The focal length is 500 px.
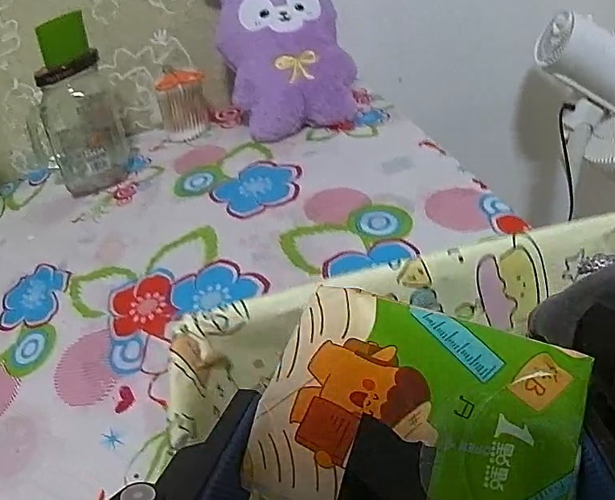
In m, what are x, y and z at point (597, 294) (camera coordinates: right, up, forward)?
(0.072, -0.011, 0.108)

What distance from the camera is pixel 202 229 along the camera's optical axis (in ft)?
1.325

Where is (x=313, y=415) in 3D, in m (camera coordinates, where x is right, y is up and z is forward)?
(0.000, -0.035, 0.102)

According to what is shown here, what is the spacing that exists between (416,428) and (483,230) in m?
0.274

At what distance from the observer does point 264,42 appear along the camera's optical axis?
491mm

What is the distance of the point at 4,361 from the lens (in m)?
0.318

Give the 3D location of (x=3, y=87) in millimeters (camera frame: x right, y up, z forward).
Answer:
(-402, 206, 526)

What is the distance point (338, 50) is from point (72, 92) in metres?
0.286

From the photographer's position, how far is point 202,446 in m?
0.094

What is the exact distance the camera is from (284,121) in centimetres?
50.1

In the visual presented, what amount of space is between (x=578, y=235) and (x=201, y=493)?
0.172 metres

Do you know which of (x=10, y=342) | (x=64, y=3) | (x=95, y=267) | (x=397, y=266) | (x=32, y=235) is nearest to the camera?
(x=397, y=266)

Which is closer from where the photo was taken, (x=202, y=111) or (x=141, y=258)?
(x=141, y=258)

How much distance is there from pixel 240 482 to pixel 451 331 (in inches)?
2.28

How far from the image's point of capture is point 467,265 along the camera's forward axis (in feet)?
0.583

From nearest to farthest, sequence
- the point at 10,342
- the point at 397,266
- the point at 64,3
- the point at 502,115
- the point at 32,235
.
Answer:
1. the point at 397,266
2. the point at 10,342
3. the point at 32,235
4. the point at 64,3
5. the point at 502,115

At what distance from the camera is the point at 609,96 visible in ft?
1.853

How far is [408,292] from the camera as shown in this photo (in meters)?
0.178

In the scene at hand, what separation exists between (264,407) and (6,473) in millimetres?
247

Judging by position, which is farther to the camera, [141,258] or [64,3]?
[64,3]

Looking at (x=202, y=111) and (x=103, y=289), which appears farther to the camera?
(x=202, y=111)

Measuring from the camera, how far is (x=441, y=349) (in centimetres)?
10.6

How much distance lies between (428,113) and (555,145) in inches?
11.38
